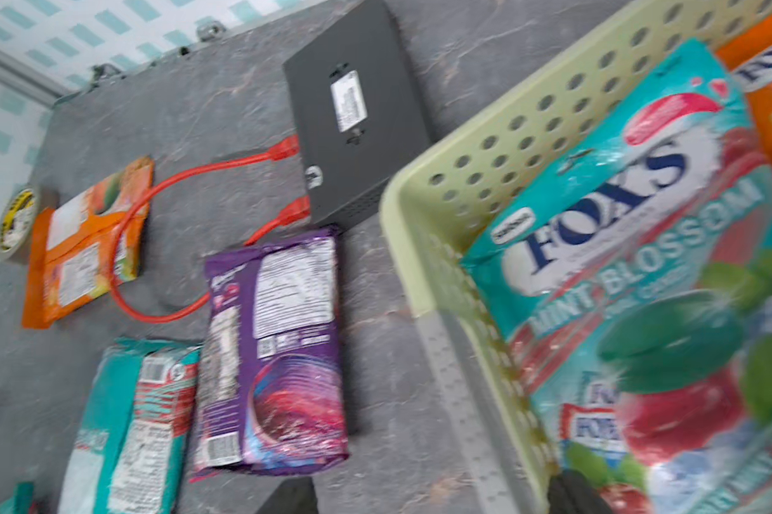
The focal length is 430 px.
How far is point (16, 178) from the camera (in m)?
0.644
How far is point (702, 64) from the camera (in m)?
0.173
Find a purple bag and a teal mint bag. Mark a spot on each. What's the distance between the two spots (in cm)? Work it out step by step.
Purple bag: at (272, 420), depth ≈ 26.7 cm
Teal mint bag: at (124, 465), depth ≈ 32.7 cm
Gap in the image plane ≈ 14.6 cm
Depth gap = 32.7 - 26.7 = 6.0 cm
Distance = √(gap in the image plane² + depth gap²) = √(14.6² + 6.0²) = 15.8 cm
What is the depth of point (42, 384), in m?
0.446
